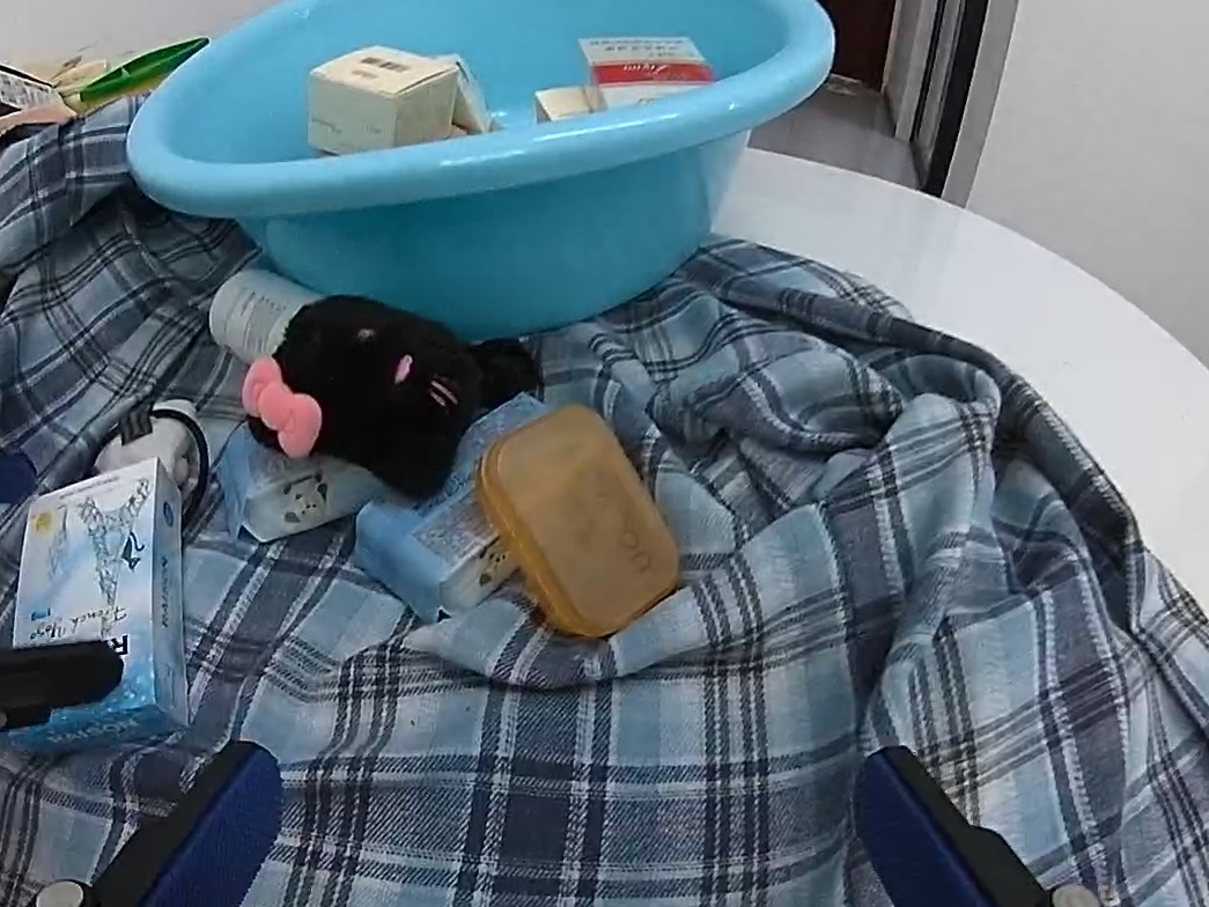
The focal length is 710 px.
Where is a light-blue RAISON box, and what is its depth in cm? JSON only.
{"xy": [100, 563], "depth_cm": 18.5}
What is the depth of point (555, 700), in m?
0.188
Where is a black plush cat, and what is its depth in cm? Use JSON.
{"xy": [363, 381], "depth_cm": 19.1}
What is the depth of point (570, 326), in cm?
28.1
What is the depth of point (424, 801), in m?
0.172
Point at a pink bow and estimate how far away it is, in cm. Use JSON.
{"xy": [292, 412], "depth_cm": 19.3}
